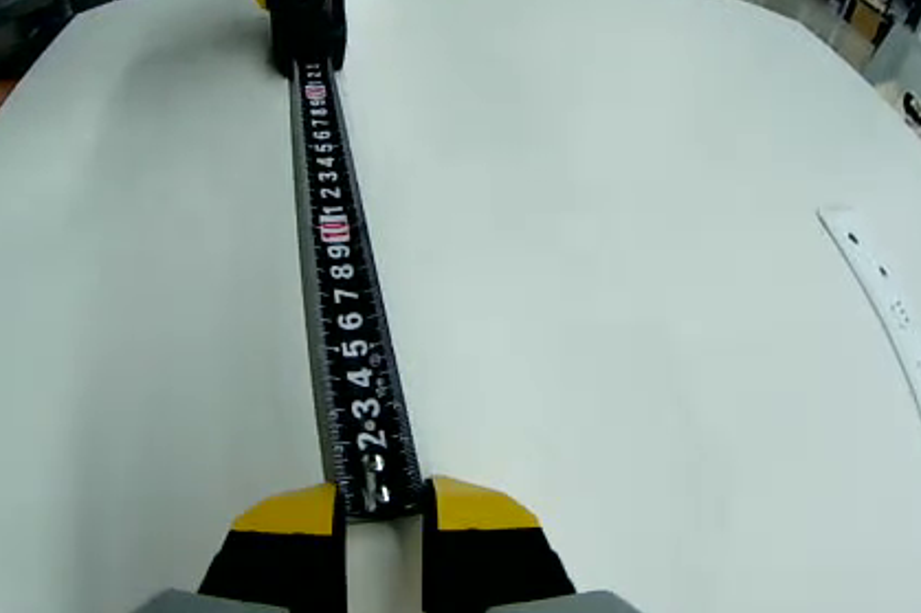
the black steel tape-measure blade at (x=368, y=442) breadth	0.024 metres
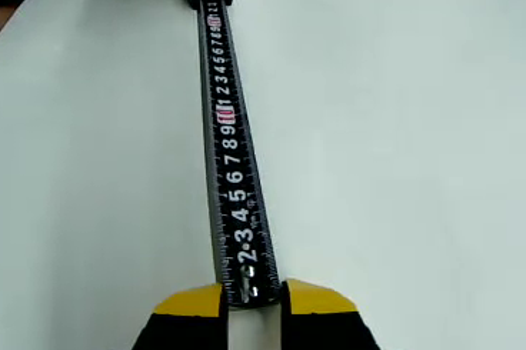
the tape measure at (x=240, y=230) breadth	0.024 metres
